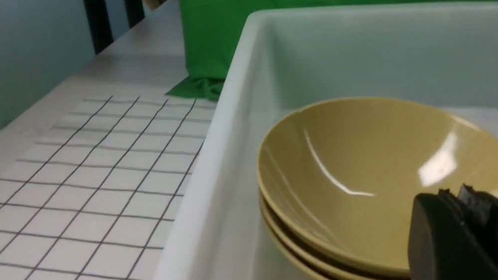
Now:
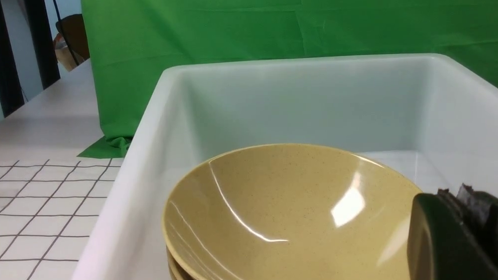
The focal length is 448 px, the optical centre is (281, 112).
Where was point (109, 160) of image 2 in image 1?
[194, 100]
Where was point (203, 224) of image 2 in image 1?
[289, 172]
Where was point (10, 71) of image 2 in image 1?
[100, 8]
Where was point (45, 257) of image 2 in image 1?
[139, 189]
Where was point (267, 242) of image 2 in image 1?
[349, 195]
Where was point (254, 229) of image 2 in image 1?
[338, 181]
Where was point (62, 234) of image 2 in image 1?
[153, 169]
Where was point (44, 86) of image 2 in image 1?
[131, 23]
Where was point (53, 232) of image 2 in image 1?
[145, 166]
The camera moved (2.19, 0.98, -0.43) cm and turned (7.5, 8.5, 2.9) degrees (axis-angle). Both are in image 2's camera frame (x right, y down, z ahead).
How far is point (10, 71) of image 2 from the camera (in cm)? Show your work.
In image 1: (100, 8)
Lens distortion: small
Without the rotation = (100, 8) rotated by (-7.5, -8.5, -2.9) degrees = (18, 74)
Parallax in x = 18 - 10 = 8 px, too small to triangulate
Depth by eye: about 113.3 cm
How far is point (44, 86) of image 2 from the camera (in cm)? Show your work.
In image 1: (131, 23)
Lens distortion: small
Without the rotation = (131, 23) rotated by (-7.5, -8.5, -2.9) degrees = (53, 89)
Parallax in x = 53 - 44 = 9 px, too small to triangulate
Depth by eye: about 131.4 cm
